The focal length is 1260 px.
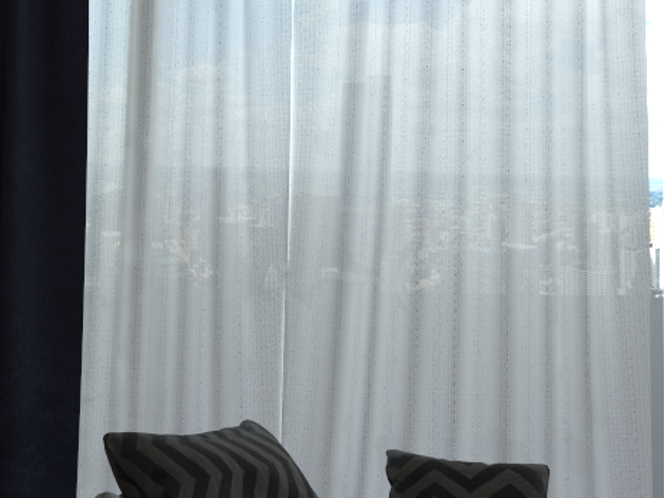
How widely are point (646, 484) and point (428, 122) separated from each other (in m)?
1.27

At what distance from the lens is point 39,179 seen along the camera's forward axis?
3.85m

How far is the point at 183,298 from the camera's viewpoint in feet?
12.6

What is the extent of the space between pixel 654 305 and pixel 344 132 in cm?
111

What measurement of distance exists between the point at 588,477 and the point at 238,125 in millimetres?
1504

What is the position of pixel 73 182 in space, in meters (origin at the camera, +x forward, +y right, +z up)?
(3.83, -0.77, 0.20)

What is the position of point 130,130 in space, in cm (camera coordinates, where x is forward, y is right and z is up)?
(392, -62, 37)

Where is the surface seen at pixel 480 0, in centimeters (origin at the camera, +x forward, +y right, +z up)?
(393, 47, 78)

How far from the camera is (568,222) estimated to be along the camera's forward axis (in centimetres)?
386

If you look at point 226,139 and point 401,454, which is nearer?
point 401,454

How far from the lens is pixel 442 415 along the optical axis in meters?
3.83

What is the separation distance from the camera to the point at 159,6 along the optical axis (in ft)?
12.8

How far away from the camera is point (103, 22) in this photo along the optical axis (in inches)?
154

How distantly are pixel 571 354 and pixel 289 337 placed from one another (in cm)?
86

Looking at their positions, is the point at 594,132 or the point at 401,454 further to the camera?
the point at 594,132

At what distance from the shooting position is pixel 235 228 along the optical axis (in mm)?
3900

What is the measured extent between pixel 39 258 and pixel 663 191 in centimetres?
193

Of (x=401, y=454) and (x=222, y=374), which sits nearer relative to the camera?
(x=401, y=454)

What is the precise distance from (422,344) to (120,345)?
91cm

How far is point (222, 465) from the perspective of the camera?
9.39ft

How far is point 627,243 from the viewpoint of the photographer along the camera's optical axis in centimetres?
384
